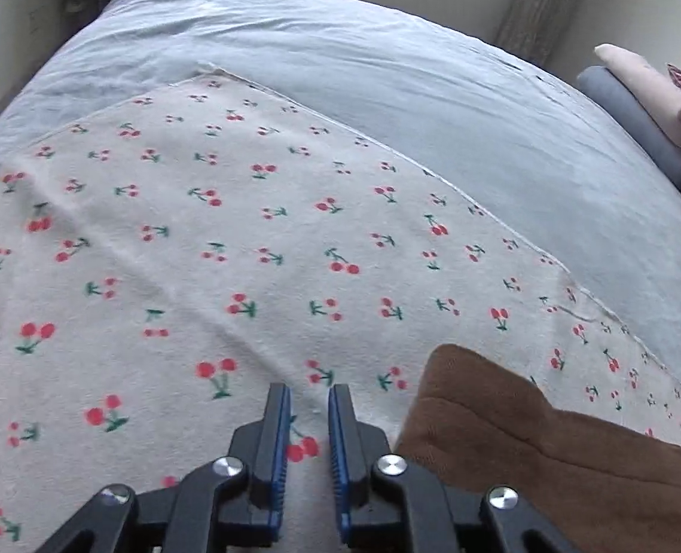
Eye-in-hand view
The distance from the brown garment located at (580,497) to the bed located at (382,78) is 15.2 inches.
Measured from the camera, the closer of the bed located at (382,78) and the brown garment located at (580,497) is the brown garment.
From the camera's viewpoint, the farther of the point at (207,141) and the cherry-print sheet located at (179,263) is the point at (207,141).
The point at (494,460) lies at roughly 4.9 inches from the camera.
